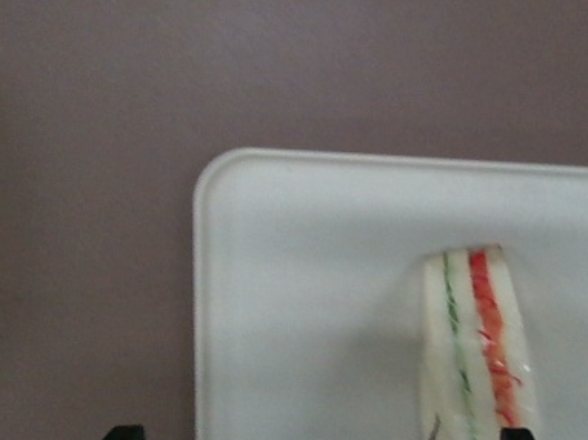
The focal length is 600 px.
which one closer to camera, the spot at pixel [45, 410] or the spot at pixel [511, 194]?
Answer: the spot at pixel [511, 194]
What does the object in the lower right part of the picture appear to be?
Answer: A sandwich
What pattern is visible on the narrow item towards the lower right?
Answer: Lengthwise red and green stripes between white layers
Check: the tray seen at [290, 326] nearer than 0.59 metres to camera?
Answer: yes
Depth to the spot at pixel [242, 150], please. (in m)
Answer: 0.357 metres
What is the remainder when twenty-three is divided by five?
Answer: Three
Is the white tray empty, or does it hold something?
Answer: The white tray is not empty, as it holds one item.
